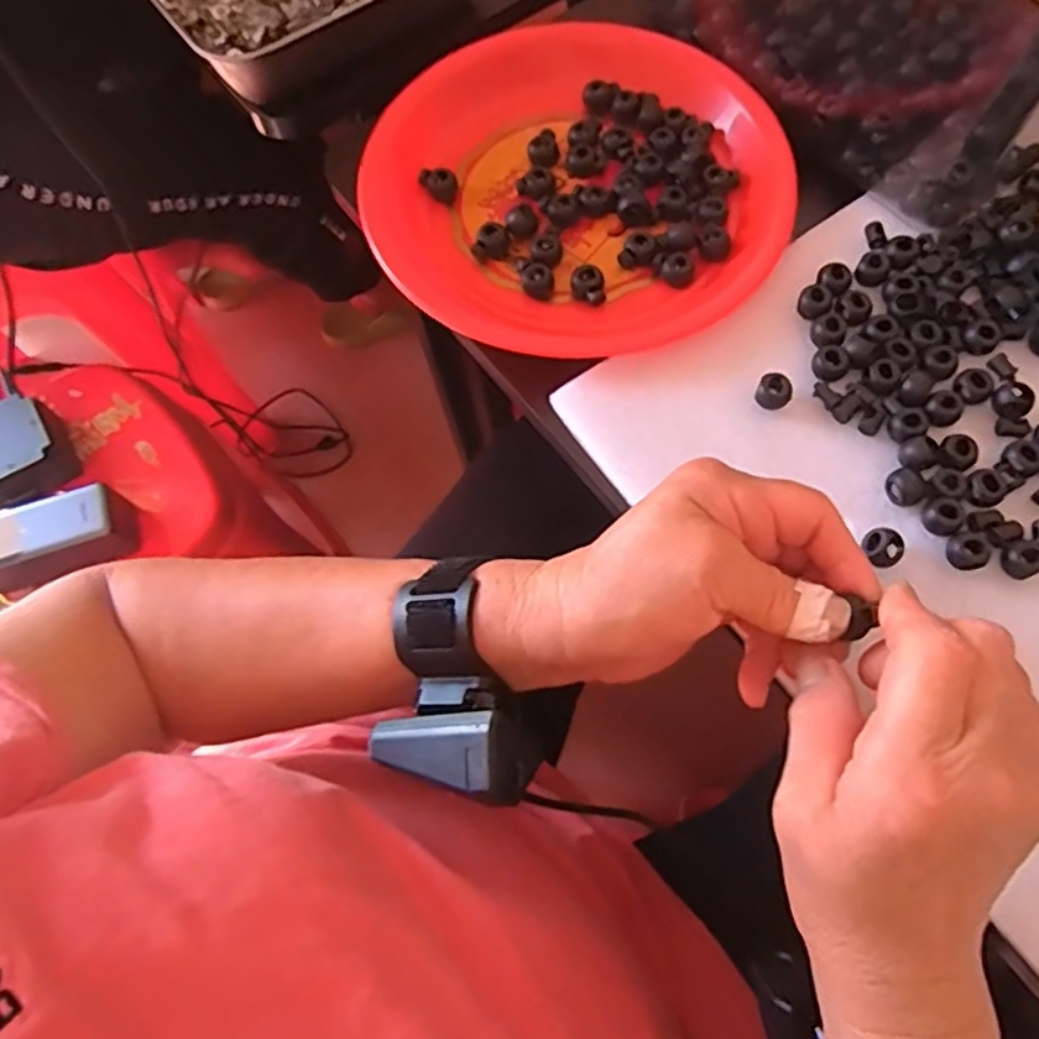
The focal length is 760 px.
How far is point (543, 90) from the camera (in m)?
0.411
